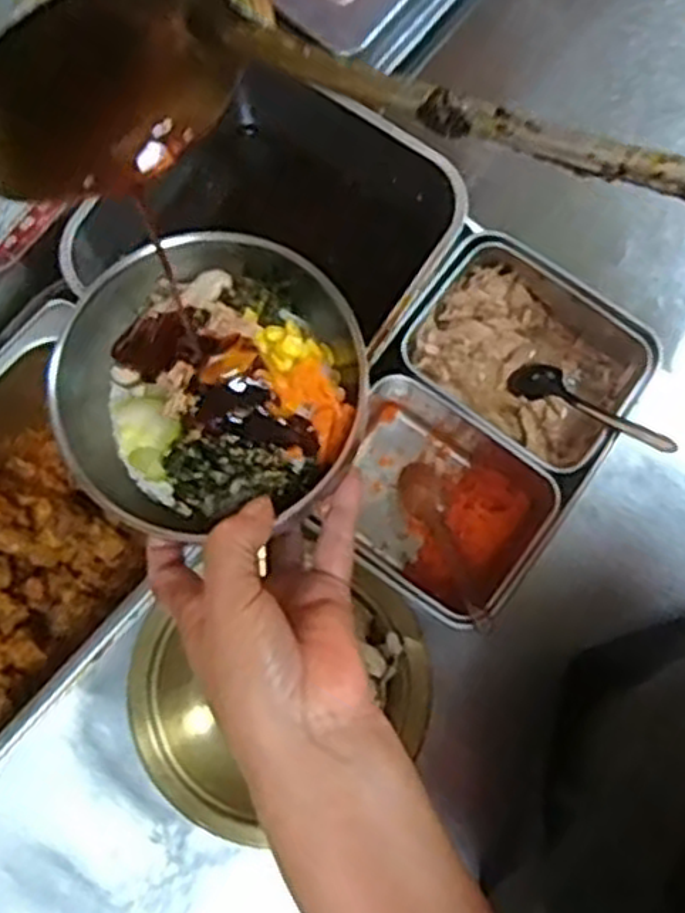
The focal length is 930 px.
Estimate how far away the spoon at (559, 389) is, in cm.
58.0
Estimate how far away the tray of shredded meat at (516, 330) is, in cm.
60.6
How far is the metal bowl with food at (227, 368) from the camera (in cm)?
41.9
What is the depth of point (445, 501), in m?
0.556
